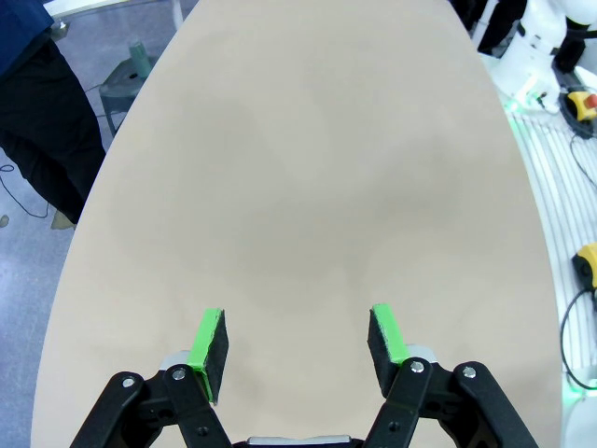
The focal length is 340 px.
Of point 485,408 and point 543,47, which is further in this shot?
point 543,47

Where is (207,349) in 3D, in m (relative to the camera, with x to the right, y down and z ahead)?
(-0.031, 0.042, 0.110)

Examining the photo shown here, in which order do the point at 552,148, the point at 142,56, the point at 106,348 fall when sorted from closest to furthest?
the point at 106,348 → the point at 552,148 → the point at 142,56

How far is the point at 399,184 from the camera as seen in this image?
393 mm

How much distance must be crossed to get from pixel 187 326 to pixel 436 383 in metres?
0.27

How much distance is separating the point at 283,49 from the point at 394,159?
280 millimetres

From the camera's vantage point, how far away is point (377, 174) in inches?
15.70

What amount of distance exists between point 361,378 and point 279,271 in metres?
0.13

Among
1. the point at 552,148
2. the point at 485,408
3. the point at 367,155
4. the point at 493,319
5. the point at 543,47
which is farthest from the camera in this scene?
the point at 552,148

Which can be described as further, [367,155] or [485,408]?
[367,155]

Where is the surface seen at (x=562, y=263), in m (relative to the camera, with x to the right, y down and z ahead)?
(0.508, 0.064, 0.504)

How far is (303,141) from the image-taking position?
418 mm

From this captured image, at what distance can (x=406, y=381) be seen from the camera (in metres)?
0.09

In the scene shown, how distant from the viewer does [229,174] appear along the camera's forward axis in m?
0.39

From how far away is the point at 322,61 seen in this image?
0.50 m

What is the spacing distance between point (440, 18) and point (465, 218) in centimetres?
53.5

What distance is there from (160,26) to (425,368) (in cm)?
275.7

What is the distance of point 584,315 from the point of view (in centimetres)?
45.4

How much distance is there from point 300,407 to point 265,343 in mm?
69

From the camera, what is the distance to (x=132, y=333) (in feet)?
1.00

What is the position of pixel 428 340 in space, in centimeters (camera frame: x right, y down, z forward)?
(13.2, 11.0, 31.1)

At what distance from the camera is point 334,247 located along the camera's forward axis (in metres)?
0.35

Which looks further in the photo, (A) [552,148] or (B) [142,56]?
(B) [142,56]
